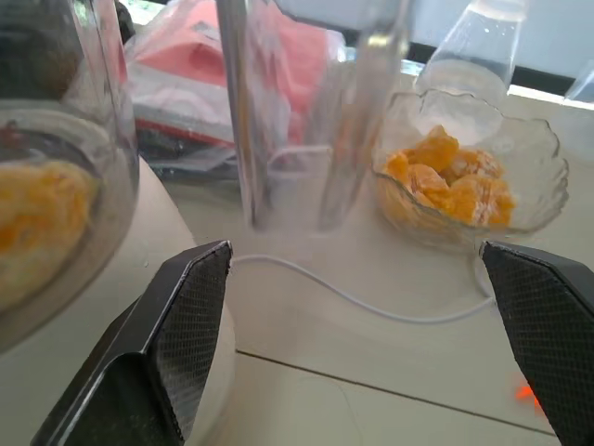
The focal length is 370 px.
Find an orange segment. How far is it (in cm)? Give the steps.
Pixel: (433, 152)
Endpoints: (423, 139), (446, 167)
Span in the image = √((446 − 423)² + (167 − 139)²) = 36 px
Physical span ≈ 3.4 cm
Distance = focal length × physical span ÷ span in the image = 370 × 3.4 ÷ 36 = 34.9 cm
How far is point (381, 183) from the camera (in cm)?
29.8
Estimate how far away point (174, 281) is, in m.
0.07
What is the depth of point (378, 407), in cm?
22.7
